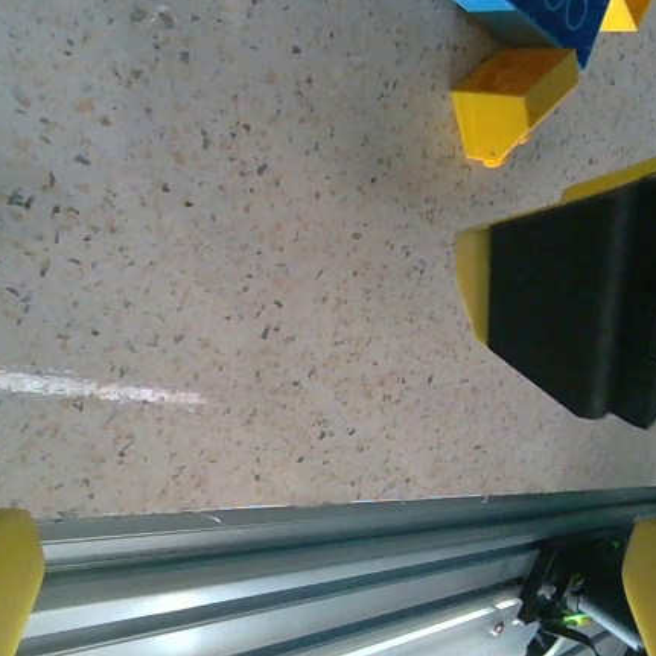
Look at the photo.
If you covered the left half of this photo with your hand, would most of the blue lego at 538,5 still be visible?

Yes.

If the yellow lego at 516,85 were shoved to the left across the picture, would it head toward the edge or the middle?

The middle.

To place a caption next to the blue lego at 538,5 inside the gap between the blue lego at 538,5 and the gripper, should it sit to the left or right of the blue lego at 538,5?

Left.

